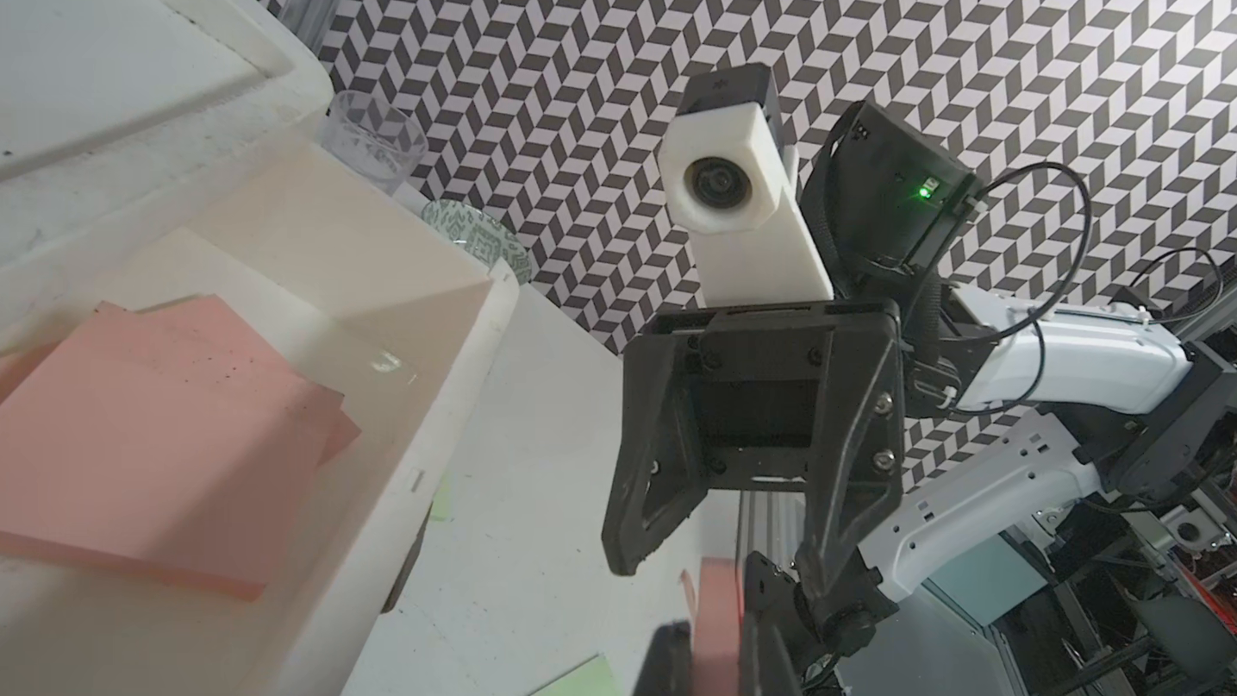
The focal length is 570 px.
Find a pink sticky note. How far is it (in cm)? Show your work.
Location: (142, 460)
Edge pixels: (82, 563), (168, 329)
Span in pixels = √((168 − 82)² + (563 − 329)²) = 249 px
True span ≈ 7.5 cm
Distance from the camera = focal length × true span ÷ span in pixels = 570 × 7.5 ÷ 249 = 17.2 cm
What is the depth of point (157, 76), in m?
0.191
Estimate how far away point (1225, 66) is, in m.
0.619
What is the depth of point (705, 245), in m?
0.218
